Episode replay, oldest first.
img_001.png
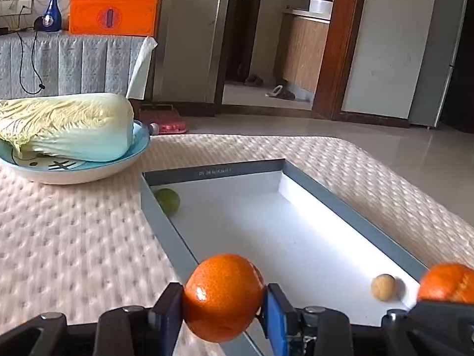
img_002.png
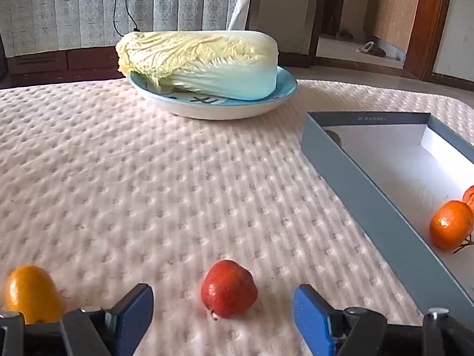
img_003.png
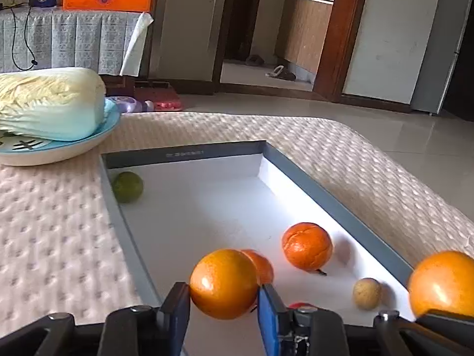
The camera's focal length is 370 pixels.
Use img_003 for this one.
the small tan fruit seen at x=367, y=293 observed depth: 24.9 centimetres.
